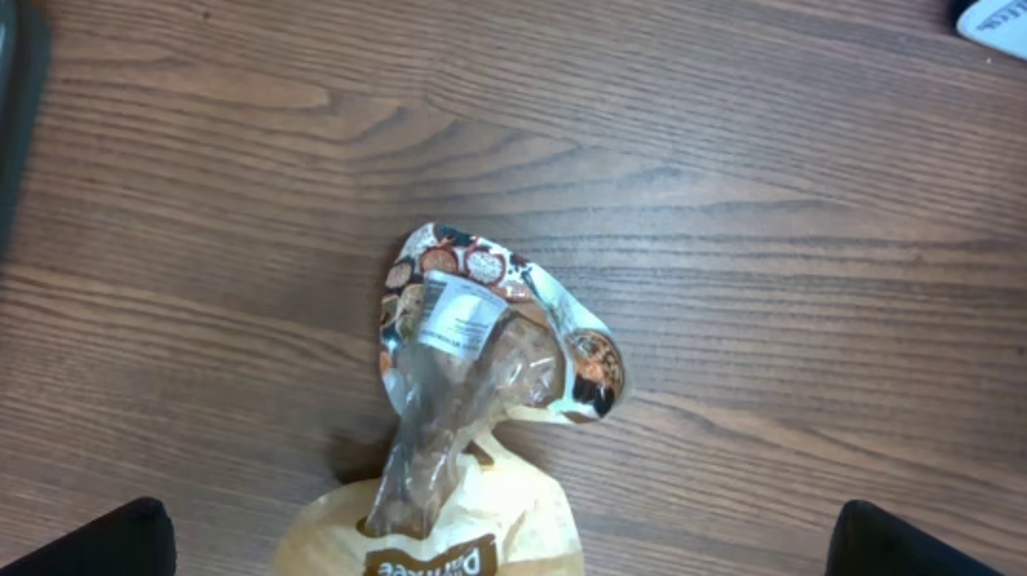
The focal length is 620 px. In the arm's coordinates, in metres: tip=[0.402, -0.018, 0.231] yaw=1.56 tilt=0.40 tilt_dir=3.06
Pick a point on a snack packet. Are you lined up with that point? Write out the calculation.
Snack packet: pixel (432, 555)
Where the gripper would land: (476, 367)
Error right in the picture ≈ -0.019 m
Error up in the picture ≈ -0.090 m
Picture right, in the arm's axes = (cos(yaw), sin(yaw)) = (cos(1.56), sin(1.56)) = (0.011, 1.000)
Picture up, in the arm's axes = (-sin(yaw), cos(yaw)) = (-1.000, 0.011)
Move = error right * picture right + error up * picture up = -0.019 * (0.011, 1.000) + (-0.090) * (-1.000, 0.011) = (0.090, -0.020) m
Goal = tip + move = (0.402, -0.018) + (0.090, -0.020) = (0.492, -0.038) m
Distance to move = sqrt(0.090^2 + (-0.020)^2) = 0.092 m
Lined up (within 0.02 m)? 0.092 >= 0.02, so no
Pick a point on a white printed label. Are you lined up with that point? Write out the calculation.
White printed label: pixel (461, 313)
Where the gripper would land: (476, 367)
Error right in the picture ≈ -0.007 m
Error up in the picture ≈ 0.024 m
Picture right, in the arm's axes = (cos(yaw), sin(yaw)) = (cos(1.56), sin(1.56)) = (0.011, 1.000)
Picture up, in the arm's axes = (-sin(yaw), cos(yaw)) = (-1.000, 0.011)
Move = error right * picture right + error up * picture up = -0.007 * (0.011, 1.000) + 0.024 * (-1.000, 0.011) = (-0.024, -0.007) m
Goal = tip + move = (0.402, -0.018) + (-0.024, -0.007) = (0.378, -0.025) m
Distance to move = sqrt((-0.024)^2 + (-0.007)^2) = 0.025 m
Lined up (within 0.02 m)? 0.025 >= 0.02, so no
